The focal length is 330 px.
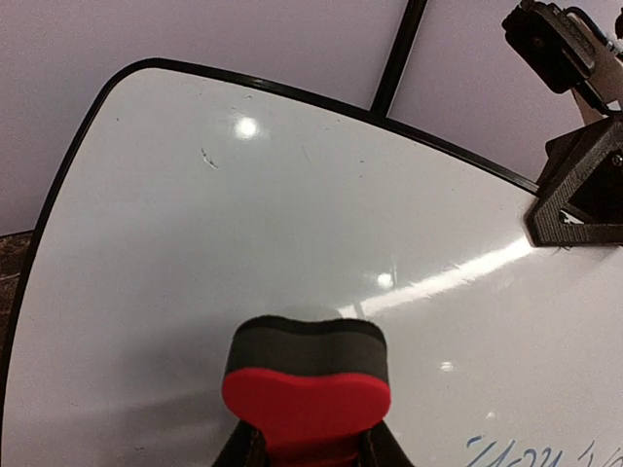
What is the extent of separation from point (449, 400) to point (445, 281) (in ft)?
0.154

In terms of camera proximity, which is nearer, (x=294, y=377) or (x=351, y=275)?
(x=294, y=377)

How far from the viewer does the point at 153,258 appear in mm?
119

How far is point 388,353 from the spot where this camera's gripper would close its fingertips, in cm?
3.7

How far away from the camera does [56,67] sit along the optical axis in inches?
11.22

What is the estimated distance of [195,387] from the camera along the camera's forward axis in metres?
0.110

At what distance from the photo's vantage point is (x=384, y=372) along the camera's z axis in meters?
0.067

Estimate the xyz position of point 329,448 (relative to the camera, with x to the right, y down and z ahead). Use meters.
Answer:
(0.007, 0.054, 0.072)

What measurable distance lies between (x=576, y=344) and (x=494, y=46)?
65.6 centimetres

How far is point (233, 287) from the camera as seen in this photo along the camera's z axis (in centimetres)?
11.7

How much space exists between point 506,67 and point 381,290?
0.657 meters

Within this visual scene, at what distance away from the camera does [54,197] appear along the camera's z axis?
0.403 ft

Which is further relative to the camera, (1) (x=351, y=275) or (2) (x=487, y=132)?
(2) (x=487, y=132)

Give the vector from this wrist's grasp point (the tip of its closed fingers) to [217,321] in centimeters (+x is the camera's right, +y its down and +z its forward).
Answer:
(-3.3, -2.3, 2.2)

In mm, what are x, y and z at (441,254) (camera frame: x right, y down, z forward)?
(53, 8, 120)

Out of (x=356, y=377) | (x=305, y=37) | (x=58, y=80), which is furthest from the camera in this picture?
(x=305, y=37)

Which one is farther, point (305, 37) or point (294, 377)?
point (305, 37)

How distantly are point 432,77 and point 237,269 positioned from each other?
708 mm

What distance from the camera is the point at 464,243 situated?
0.398 ft

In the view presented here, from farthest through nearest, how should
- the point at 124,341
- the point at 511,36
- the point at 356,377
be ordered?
the point at 511,36 > the point at 124,341 > the point at 356,377

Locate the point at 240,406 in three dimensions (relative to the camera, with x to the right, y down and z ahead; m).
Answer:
(-0.014, 0.039, 0.068)

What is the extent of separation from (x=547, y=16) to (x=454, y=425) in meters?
0.202

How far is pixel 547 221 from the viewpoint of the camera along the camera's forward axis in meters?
0.119

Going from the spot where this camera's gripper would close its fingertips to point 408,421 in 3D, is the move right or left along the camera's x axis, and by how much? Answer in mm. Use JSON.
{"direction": "right", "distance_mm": 37}

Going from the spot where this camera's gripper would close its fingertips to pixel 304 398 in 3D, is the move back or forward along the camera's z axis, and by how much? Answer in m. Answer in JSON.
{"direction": "back", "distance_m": 0.028}

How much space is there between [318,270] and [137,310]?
0.071 m

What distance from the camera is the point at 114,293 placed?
0.116 metres
